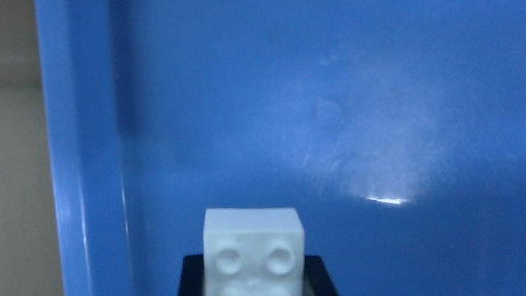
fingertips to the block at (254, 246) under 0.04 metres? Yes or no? yes
